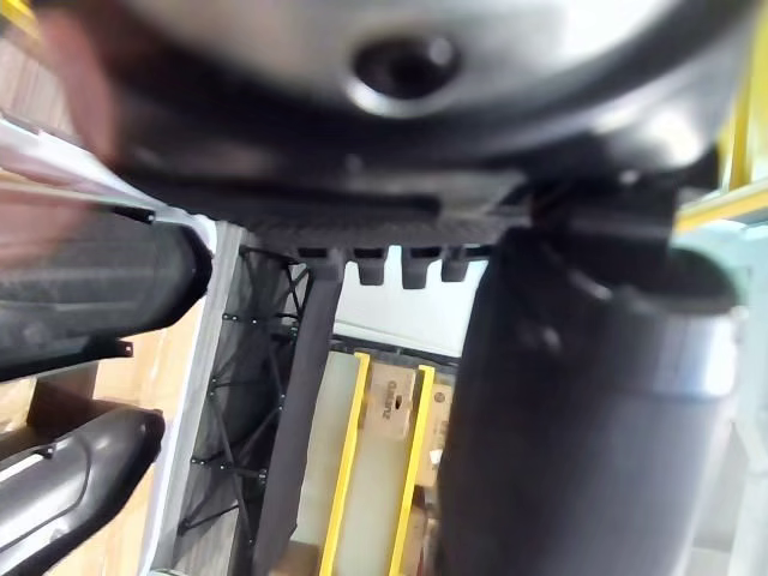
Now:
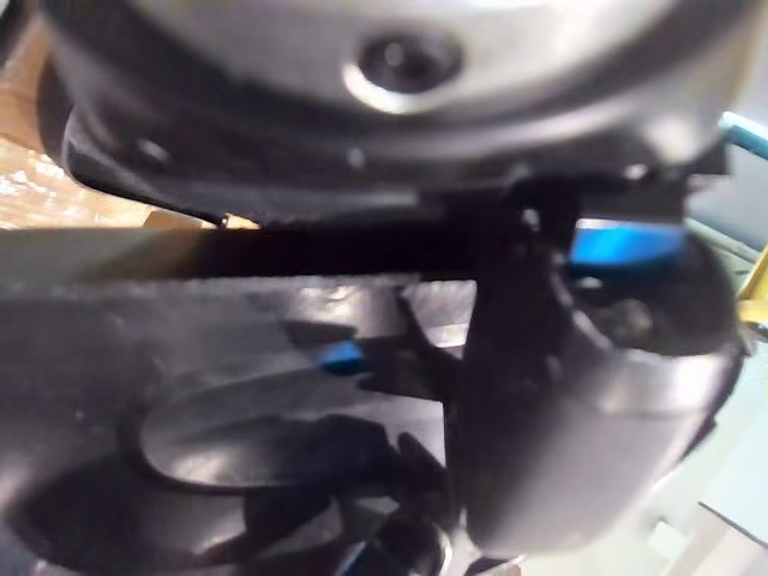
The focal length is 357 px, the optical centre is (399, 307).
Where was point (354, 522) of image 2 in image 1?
out of view
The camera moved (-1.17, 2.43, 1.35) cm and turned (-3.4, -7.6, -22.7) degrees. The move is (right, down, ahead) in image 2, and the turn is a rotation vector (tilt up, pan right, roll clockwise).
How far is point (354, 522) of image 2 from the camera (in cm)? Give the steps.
Match in image 1: out of view, so can't triangulate
Depth: about 8.6 cm
